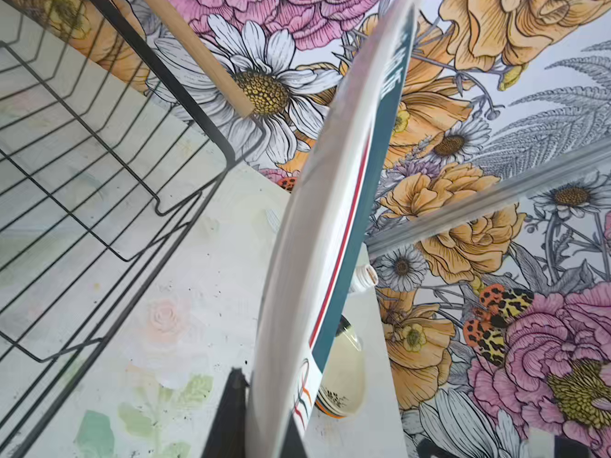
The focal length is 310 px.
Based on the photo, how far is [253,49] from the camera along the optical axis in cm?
44.7

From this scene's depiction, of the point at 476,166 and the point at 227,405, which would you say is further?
the point at 476,166

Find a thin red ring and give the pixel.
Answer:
[346,234]

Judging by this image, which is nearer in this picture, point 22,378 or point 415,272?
point 22,378

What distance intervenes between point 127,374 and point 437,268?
0.736 metres

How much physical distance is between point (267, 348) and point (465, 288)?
81.3 cm

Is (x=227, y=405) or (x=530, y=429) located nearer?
(x=227, y=405)

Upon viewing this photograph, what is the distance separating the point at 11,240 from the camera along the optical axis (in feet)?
0.870

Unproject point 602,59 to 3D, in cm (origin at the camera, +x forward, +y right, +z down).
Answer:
(55.3, 44.8, -24.7)

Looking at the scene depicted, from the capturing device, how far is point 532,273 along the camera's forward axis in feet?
2.381

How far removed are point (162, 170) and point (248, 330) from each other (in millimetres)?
261

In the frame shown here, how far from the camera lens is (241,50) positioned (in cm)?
44.5

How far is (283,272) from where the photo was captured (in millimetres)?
71

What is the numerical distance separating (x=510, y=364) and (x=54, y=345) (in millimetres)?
775

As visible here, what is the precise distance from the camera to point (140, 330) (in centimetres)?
33.9

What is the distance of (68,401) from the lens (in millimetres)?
266

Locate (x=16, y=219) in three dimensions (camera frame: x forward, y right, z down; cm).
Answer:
(27.4, -29.6, -0.8)

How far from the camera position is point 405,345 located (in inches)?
32.86
